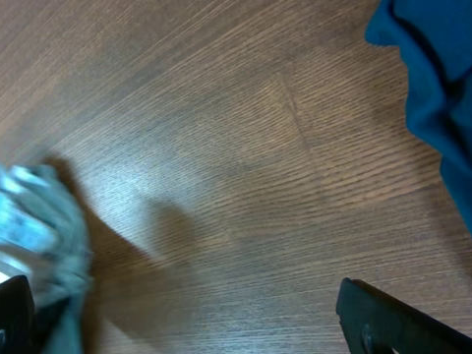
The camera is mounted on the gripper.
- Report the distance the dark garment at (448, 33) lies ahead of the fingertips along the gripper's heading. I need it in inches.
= 2.9
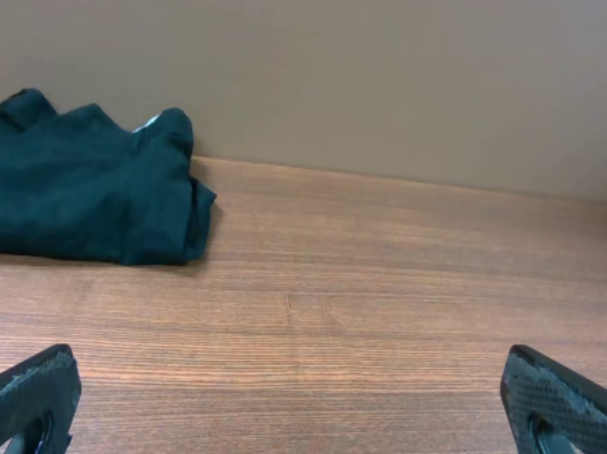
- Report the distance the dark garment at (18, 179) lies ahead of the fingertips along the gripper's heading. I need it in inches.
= 11.4
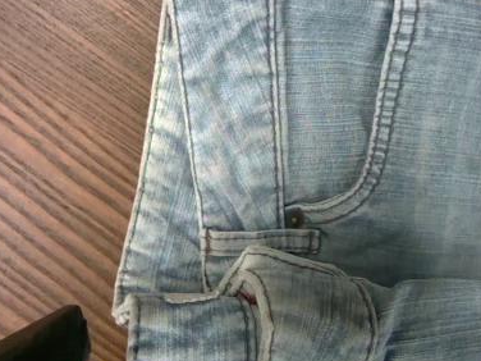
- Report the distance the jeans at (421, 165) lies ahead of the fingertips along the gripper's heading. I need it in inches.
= 4.3
